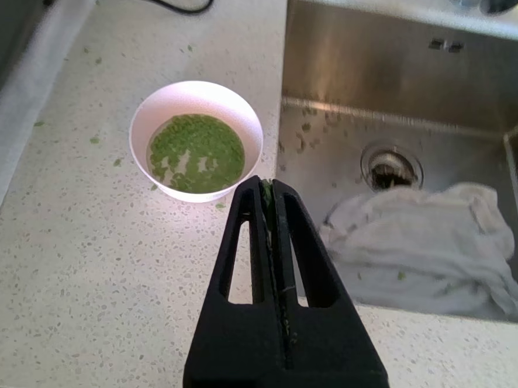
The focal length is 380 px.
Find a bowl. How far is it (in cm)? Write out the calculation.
Location: (196, 106)
Edge pixels: (147, 177), (244, 100)
Apparent size = √((244 - 147)² + (177 - 100)²) = 124 px
Actual size ≈ 11.8 cm
Distance from the camera = focal length · actual size / apparent size = 380 · 11.8 / 124 = 36.2 cm
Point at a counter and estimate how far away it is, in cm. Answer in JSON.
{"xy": [100, 253], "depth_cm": 34.0}
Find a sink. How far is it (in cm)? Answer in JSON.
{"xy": [398, 77], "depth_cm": 60.4}
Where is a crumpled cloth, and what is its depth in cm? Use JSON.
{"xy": [422, 247], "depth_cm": 60.9}
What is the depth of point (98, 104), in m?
0.395
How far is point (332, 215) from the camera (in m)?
0.612
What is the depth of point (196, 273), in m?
0.343
